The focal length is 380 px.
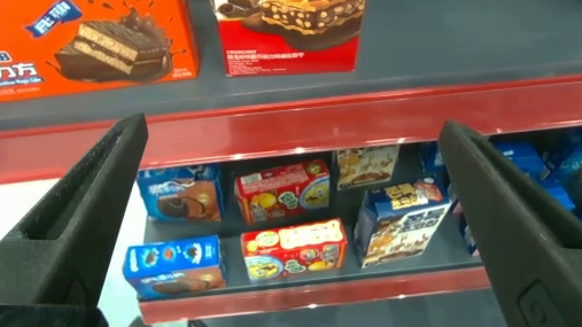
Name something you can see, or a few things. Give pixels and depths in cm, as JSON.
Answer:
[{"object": "orange cake box", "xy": [56, 33], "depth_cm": 21.1}]

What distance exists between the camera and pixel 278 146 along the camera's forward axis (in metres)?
0.256

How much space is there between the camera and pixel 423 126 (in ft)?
0.877

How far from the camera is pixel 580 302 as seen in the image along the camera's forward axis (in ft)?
0.248

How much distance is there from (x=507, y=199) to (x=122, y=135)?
0.104 metres

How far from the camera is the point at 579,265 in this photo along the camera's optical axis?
8.0 centimetres

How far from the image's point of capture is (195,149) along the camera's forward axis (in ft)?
0.818

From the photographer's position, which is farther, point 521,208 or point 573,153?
point 573,153

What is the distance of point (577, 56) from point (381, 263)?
360mm

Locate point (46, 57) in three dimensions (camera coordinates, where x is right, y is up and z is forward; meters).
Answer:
(-0.151, 0.065, 0.223)

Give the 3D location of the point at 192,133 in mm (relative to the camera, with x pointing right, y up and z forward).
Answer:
(-64, 20, 244)

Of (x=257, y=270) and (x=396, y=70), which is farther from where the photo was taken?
(x=257, y=270)

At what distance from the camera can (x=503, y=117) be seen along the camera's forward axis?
0.903 feet

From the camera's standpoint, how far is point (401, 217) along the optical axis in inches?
18.91

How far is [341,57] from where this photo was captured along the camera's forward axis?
9.86 inches

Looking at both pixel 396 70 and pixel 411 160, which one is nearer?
pixel 396 70

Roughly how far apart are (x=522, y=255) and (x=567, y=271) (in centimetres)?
1.2

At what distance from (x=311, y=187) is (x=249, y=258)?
0.133 metres
